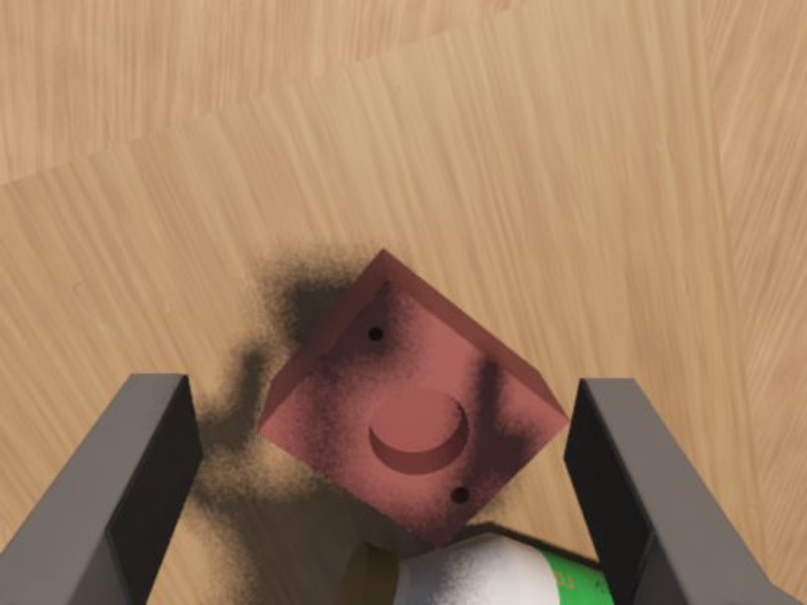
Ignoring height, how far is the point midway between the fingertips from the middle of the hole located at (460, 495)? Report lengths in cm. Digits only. 8.6
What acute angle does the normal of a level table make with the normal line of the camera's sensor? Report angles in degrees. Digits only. 20
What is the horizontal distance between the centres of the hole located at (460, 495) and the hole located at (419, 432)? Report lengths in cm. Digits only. 3.1
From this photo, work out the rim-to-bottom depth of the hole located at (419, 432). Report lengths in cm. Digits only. 1.4
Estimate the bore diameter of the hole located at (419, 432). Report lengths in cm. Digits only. 3.4
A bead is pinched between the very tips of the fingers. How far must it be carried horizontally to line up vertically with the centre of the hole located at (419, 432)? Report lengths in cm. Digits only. 5.6
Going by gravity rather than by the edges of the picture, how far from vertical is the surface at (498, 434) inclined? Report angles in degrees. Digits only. 90
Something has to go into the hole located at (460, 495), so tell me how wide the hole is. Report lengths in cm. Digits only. 0.7
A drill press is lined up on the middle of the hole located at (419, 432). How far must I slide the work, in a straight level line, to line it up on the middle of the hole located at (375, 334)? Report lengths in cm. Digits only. 3.9
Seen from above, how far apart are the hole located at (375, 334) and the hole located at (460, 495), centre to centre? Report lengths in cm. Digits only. 7.0
